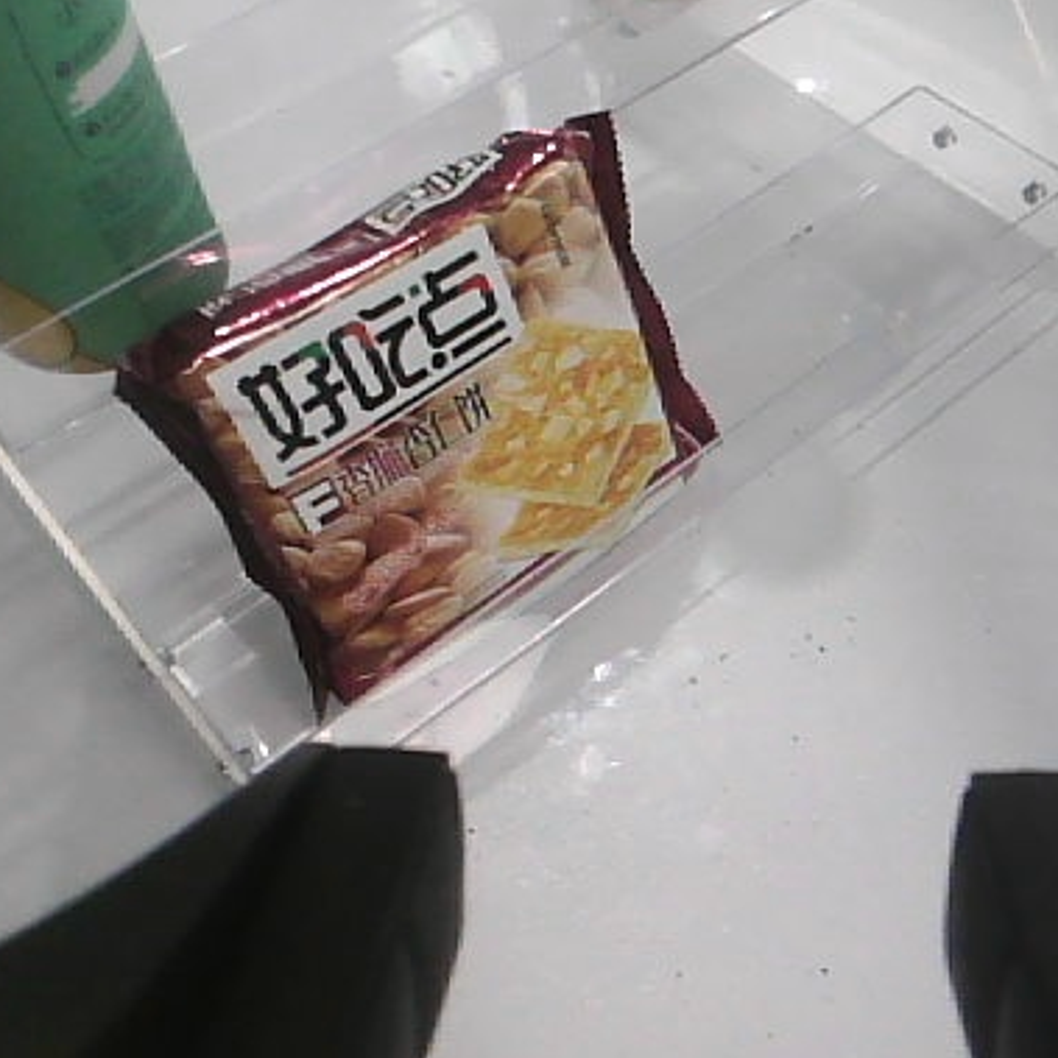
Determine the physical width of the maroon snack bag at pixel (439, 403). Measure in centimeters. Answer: Approx. 13.6 cm
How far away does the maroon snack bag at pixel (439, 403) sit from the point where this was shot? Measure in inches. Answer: Approx. 14.3 in
